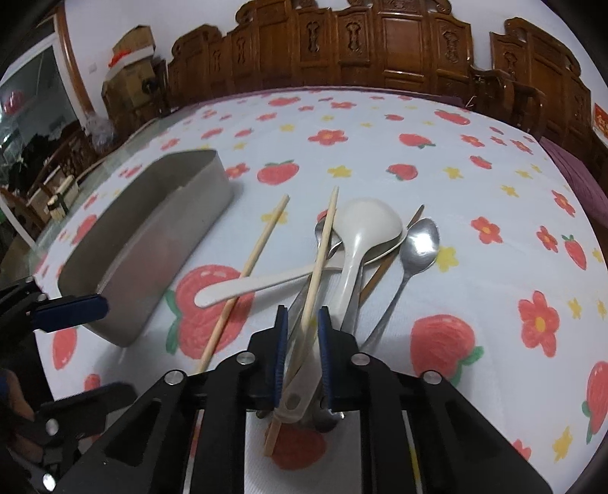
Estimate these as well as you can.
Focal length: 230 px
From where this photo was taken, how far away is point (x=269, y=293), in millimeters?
Approximately 163 mm

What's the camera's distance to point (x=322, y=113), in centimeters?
Approximately 37.8 cm

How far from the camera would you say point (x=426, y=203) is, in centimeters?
Approximately 19.5 cm

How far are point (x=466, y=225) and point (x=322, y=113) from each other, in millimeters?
Approximately 334 mm

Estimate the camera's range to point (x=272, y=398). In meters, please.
Approximately 0.066 m

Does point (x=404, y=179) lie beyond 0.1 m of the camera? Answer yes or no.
Yes

